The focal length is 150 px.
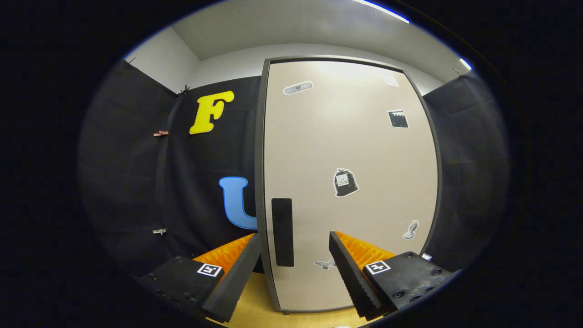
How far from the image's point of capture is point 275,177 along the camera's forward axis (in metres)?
0.240

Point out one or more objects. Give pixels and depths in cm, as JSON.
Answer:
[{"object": "shut cabinet door", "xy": [350, 182], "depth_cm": 22.8}]

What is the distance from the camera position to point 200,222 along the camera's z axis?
646 millimetres

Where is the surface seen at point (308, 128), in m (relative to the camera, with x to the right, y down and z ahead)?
(0.020, -0.079, 0.238)

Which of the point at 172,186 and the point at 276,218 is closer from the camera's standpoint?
the point at 276,218

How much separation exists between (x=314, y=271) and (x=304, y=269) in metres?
0.021

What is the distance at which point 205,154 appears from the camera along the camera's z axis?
68.4 cm

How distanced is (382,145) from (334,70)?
20.4cm

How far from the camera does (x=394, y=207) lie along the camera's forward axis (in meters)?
0.217

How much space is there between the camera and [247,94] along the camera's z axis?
0.701 meters

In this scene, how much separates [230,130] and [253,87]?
31.9cm

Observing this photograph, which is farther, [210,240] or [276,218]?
[210,240]

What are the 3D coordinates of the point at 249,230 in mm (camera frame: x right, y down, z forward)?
(-220, 333, 636)

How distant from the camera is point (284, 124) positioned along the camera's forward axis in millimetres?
243

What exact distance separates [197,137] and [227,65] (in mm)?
758

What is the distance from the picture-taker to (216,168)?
0.673 meters

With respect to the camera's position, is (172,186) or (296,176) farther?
(172,186)

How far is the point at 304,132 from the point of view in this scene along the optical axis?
0.239 metres
